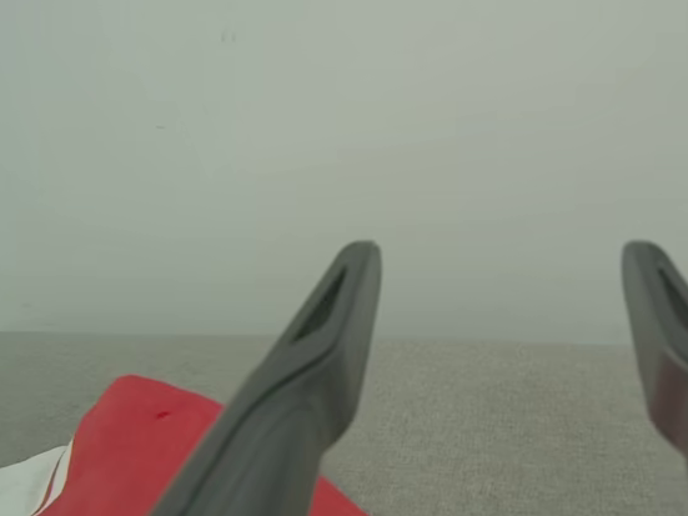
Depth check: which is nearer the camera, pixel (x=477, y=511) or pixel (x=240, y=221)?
Pixel (x=477, y=511)
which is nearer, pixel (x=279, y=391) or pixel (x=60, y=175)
Pixel (x=279, y=391)
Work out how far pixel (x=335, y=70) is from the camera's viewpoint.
Around 25.0 inches
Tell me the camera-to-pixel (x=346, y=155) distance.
Around 26.2 inches
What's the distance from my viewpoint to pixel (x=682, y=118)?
Around 20.6 inches
